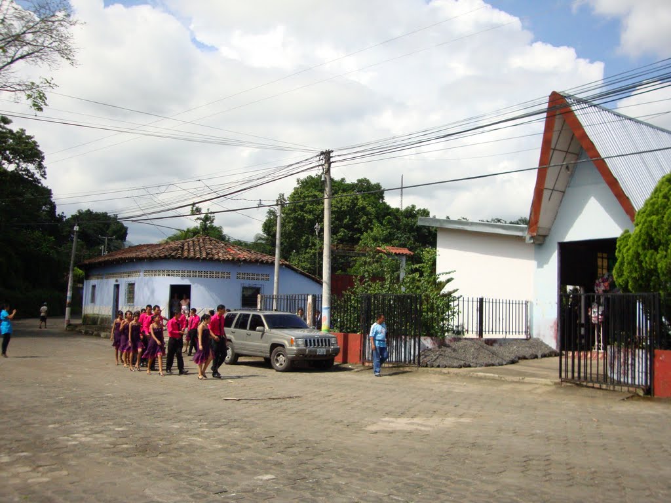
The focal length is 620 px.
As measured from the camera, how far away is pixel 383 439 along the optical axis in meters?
8.58

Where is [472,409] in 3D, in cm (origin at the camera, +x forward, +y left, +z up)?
(1148, -255, -293)

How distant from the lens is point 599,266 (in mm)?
24156

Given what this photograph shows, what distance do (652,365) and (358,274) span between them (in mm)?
17152

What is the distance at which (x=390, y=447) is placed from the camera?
8.08 meters

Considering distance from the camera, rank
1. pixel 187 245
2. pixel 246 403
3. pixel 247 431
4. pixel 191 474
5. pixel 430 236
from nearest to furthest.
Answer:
pixel 191 474 → pixel 247 431 → pixel 246 403 → pixel 187 245 → pixel 430 236

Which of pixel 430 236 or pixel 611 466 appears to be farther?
pixel 430 236

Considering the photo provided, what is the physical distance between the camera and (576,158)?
2122 centimetres

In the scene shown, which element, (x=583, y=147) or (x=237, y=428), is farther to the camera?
(x=583, y=147)

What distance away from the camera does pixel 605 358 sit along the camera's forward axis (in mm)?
13844

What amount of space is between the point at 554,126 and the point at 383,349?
9.41 m

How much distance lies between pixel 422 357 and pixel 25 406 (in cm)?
1094

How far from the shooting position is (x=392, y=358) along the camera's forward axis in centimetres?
1853

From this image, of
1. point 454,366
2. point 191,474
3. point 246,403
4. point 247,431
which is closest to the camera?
point 191,474

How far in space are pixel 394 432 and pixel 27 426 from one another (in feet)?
17.2

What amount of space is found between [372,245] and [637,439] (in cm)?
2135

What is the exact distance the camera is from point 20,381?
13.5 metres

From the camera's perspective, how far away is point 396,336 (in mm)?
18391

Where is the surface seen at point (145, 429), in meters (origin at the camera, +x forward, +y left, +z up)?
(8.71, 2.68, -2.51)

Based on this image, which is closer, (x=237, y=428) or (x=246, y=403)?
(x=237, y=428)

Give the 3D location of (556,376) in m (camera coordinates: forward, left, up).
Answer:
(15.55, -5.57, -3.14)

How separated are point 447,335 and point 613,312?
7.31 m

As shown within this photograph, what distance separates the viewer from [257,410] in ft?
35.4
